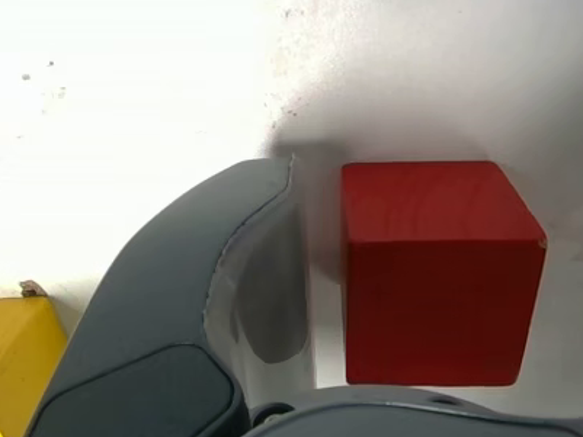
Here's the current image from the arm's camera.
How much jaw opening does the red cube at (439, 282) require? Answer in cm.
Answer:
About 4.0 centimetres.
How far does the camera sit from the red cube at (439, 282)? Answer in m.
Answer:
About 0.119 metres.
